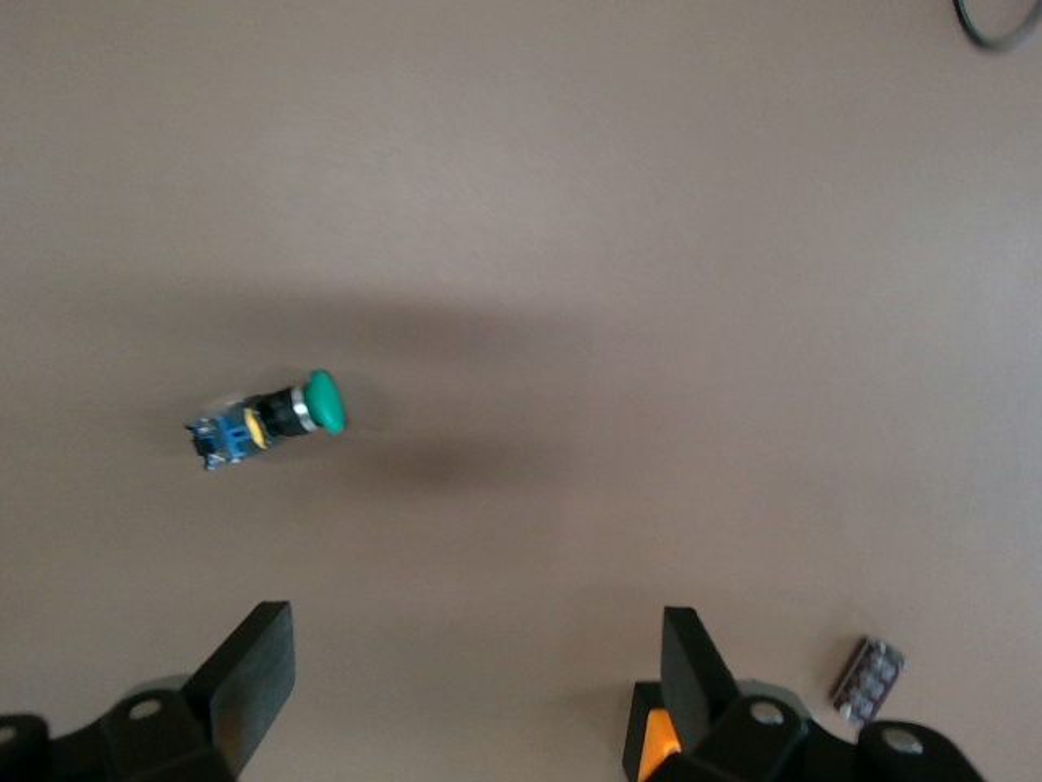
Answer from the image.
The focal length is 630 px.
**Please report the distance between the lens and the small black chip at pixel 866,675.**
It's roughly 47.6 centimeters from the lens.

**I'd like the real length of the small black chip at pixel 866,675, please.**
Best guess, 6.8 centimeters.

